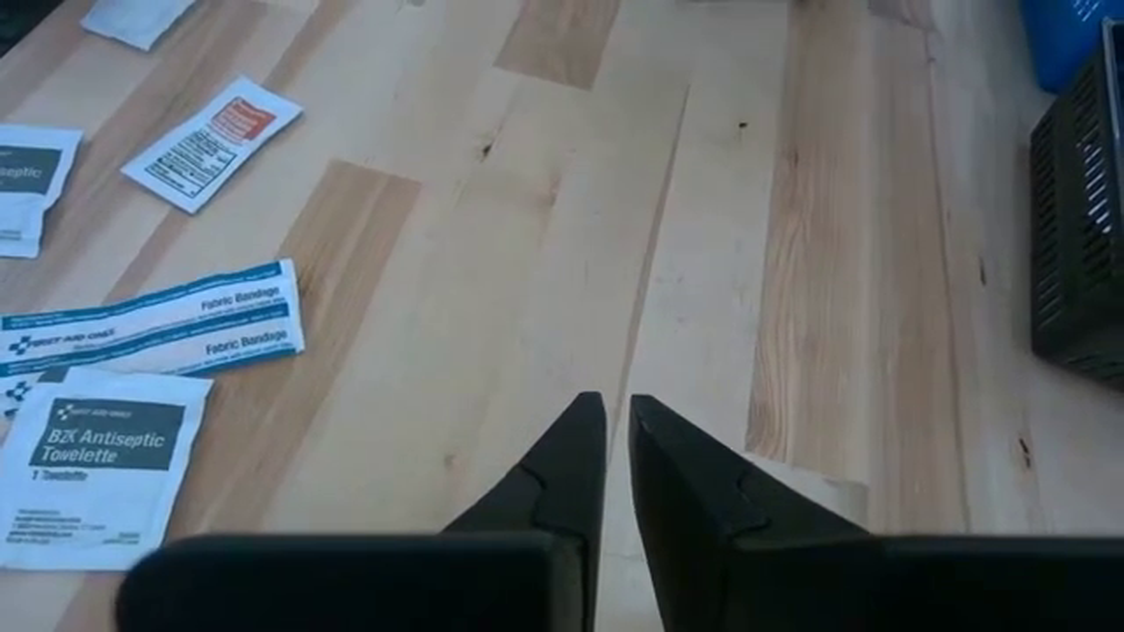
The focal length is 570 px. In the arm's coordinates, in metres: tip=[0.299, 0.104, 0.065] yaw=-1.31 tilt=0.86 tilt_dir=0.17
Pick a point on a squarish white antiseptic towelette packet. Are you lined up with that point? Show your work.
Squarish white antiseptic towelette packet: pixel (95, 455)
Spot straight below the gripper: (568, 496)
Error right in the picture ≈ -0.139 m
Error up in the picture ≈ 0.007 m
Picture right, in the arm's axes = (cos(yaw), sin(yaw)) = (cos(-1.31), sin(-1.31)) = (0.258, -0.966)
Picture up, in the arm's axes = (-sin(yaw), cos(yaw)) = (0.966, 0.258)
Move = error right × picture right + error up × picture up = -0.139 × (0.258, -0.966) + 0.007 × (0.966, 0.258) = (-0.029, 0.136) m
Target = tip + move = (0.299, 0.104) + (-0.029, 0.136) = (0.270, 0.240) m
Length of the move = √((-0.029)² + 0.136²) = 0.139 m
Lined up (within 0.02 m)? 0.139 ≥ 0.02, so no
